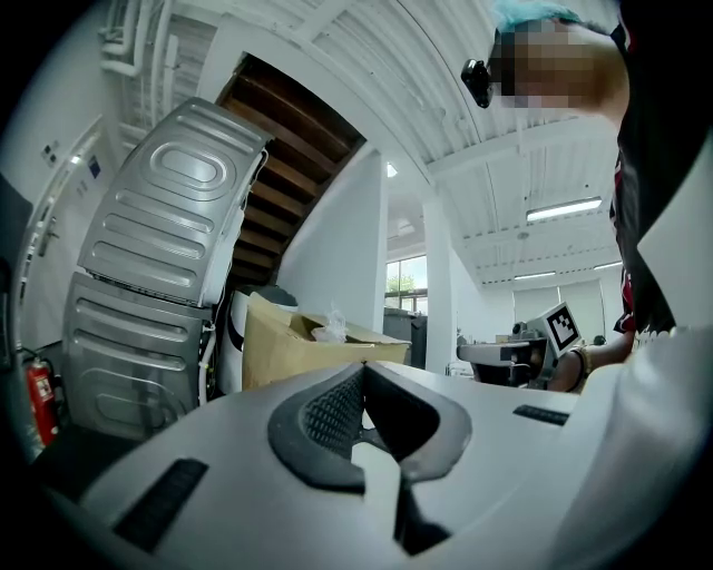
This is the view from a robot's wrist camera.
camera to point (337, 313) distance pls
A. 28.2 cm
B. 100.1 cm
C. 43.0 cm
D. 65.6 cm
D.
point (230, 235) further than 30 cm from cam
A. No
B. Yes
B.
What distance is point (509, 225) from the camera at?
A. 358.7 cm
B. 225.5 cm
B.
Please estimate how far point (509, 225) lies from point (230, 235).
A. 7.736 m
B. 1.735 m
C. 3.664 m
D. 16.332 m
C.
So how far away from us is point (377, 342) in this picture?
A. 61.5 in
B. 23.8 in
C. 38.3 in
B.
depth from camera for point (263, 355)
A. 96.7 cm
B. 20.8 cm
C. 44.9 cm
C.
